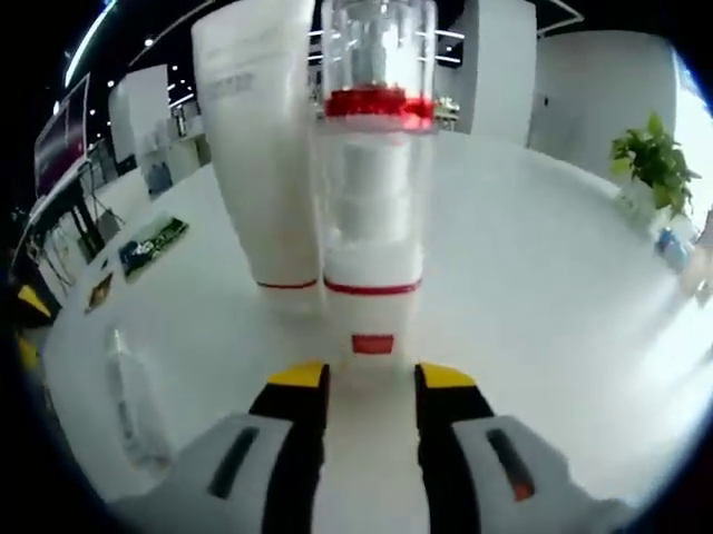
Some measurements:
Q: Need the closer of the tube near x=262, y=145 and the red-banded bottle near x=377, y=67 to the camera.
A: The red-banded bottle.
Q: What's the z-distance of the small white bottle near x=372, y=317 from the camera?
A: Roughly 7.0 cm from the viewpoint.
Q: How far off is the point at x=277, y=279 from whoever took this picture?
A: Approximately 12.3 cm.
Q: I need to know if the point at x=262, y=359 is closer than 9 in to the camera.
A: yes
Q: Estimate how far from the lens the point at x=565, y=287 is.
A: Close to 17.0 cm.
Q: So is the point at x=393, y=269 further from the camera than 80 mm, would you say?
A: no
